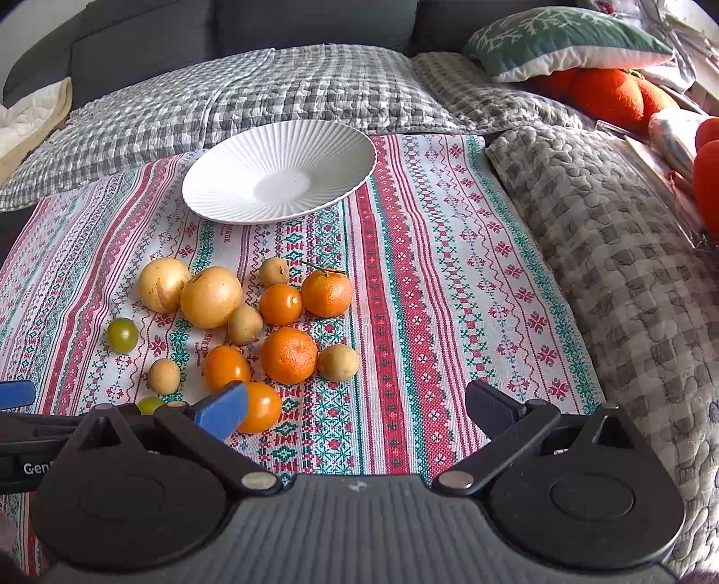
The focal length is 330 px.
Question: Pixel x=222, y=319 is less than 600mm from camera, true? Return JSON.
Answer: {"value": true}

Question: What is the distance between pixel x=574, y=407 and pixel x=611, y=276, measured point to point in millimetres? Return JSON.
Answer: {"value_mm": 118}

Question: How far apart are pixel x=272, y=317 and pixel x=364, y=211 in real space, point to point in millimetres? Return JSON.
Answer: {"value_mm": 153}

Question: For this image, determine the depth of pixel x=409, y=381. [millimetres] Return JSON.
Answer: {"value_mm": 220}

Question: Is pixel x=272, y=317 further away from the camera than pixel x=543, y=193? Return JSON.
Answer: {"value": false}

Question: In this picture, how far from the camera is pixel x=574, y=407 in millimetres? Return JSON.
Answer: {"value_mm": 194}

